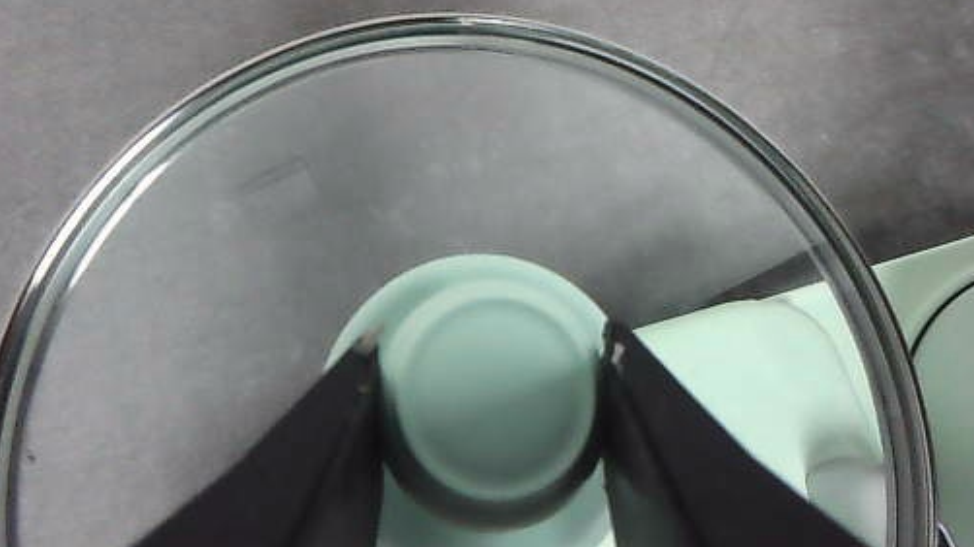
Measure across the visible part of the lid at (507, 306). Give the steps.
Real size ≈ 15.0 cm
Edge pixels: (16, 311), (883, 303)
Size in the image = √((883 - 16)² + (311 - 303)²) = 867 px
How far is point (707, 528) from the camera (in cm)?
7.5
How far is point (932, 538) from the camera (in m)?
0.144
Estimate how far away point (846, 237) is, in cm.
16.2
